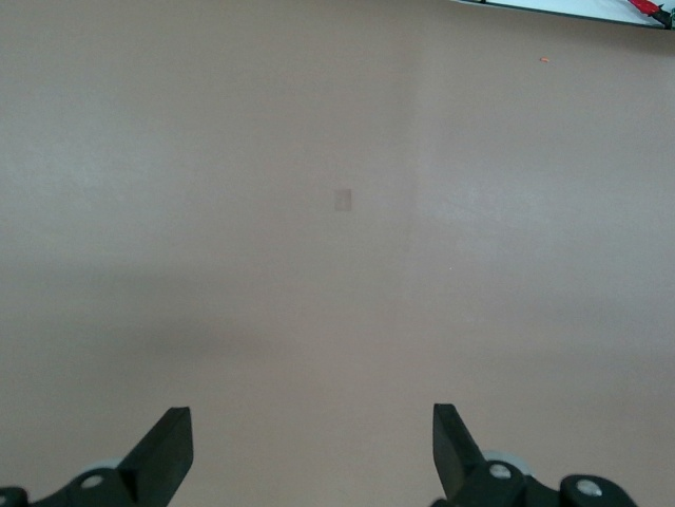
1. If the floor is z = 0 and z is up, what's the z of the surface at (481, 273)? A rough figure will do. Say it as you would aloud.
Zero centimetres
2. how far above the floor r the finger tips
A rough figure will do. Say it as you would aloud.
Forty centimetres
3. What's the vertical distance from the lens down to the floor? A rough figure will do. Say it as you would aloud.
Fifty-six centimetres
